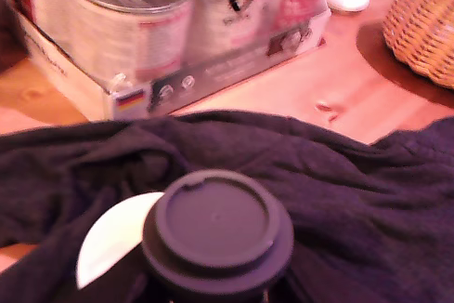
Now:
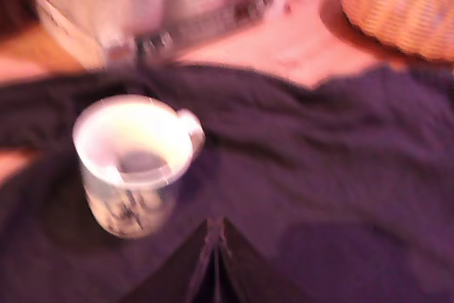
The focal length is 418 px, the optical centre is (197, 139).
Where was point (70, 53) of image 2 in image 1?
[67, 98]
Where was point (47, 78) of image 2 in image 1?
[37, 134]
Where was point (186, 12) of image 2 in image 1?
[213, 49]
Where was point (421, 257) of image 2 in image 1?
out of view
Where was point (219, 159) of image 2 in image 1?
hidden
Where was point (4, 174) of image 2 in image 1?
out of view
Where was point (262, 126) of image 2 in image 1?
[318, 205]
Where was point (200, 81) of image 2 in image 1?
[235, 141]
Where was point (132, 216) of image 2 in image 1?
out of view
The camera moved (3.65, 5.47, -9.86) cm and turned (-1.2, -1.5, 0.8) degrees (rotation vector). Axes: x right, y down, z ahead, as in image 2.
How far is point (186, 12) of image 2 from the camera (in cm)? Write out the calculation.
In image 1: (213, 49)
Lens distortion: small
With the camera's turn undone = (213, 49) rotated by (1.2, 1.5, -0.8) degrees = (223, 39)
Disparity in x = 223 - 186 = 37 px
Pixels from centre = 223 - 197 = 26 px
Depth = (focal length · move right - pixels from centre · move ahead) / disparity = (418 · 3.65 - 26 · (-9.86)) / 37 = (1525.7 - (-256.36)) / 37 = 1782.06 / 37 = 48.2 cm
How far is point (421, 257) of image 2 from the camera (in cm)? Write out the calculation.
In image 1: out of view, so can't triangulate
Estimated depth ≈ 35.7 cm
